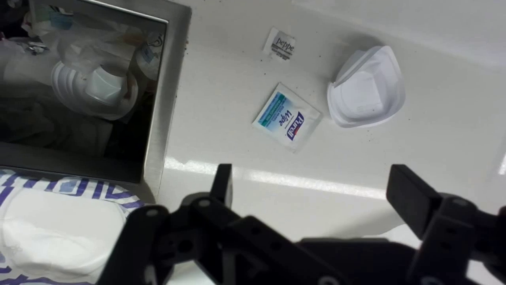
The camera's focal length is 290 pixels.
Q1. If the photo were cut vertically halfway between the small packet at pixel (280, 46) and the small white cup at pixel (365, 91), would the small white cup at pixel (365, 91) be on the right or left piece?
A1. Right

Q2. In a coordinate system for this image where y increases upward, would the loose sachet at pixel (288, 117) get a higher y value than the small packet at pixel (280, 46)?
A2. No

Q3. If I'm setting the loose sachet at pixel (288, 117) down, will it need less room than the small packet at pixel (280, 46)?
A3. No

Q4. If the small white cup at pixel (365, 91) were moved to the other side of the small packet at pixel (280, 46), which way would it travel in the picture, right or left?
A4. Left

